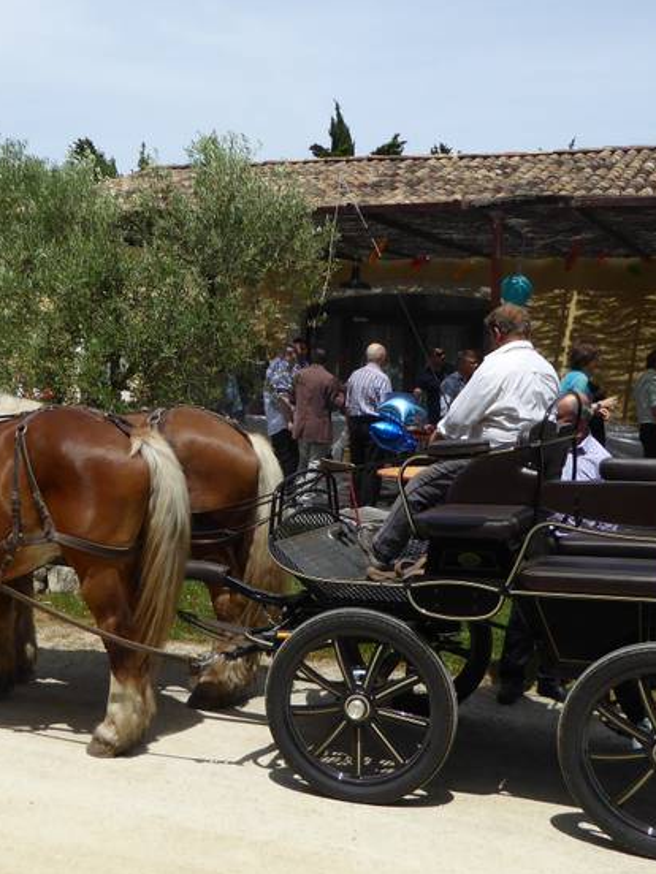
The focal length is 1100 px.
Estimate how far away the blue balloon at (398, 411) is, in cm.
706.2
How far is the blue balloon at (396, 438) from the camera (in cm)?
611.7
